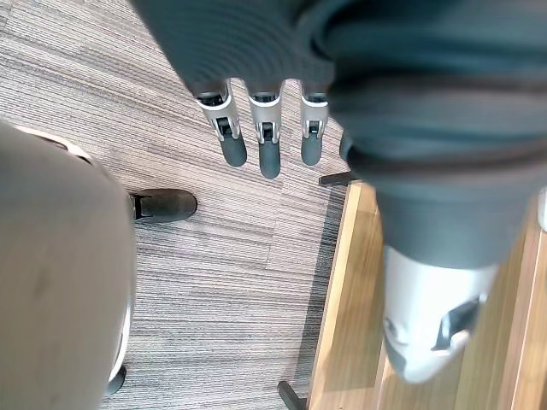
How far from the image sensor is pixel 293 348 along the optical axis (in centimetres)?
66.0

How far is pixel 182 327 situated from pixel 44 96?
487 mm

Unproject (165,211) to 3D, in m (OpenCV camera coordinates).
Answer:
(-0.216, 0.000, 0.482)

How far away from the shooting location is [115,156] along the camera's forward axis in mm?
476

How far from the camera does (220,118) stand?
13.7cm

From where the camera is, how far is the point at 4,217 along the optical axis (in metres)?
0.108

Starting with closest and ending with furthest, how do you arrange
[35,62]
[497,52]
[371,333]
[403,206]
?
[497,52], [403,206], [35,62], [371,333]

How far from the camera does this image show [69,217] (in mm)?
149

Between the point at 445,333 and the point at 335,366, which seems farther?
the point at 335,366

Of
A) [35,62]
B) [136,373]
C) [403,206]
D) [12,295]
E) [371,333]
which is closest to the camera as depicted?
[403,206]

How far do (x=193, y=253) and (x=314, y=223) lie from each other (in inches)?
12.11

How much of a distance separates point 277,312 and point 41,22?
0.719 m

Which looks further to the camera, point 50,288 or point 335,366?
point 335,366

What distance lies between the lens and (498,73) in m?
0.043

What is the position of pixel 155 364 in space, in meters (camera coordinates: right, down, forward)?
(-0.254, 0.308, 0.519)

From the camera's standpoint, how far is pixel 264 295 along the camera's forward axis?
61.8 centimetres

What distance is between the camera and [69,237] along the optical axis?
0.145 meters

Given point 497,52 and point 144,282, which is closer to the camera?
point 497,52

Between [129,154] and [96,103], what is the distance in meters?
0.098

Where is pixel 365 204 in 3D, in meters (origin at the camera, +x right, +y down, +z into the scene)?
(0.195, -0.016, 0.596)

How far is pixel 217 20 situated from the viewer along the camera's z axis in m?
0.062

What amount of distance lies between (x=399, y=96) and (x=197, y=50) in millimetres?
56

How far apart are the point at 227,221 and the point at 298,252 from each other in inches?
7.90
